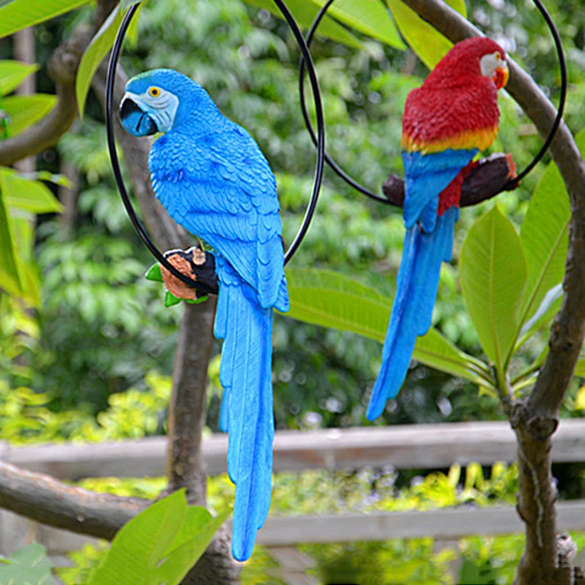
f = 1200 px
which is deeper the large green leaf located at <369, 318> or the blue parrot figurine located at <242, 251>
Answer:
the large green leaf
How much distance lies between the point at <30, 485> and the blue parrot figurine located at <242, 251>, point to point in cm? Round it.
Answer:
44 cm
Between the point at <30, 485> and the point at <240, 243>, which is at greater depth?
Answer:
the point at <30, 485>
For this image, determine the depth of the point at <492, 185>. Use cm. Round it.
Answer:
105 cm
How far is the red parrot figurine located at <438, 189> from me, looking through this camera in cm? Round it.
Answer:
101 cm
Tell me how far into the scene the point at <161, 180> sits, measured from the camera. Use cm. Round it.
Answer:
89 cm
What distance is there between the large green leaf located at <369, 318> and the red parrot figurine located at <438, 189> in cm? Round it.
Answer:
16 cm
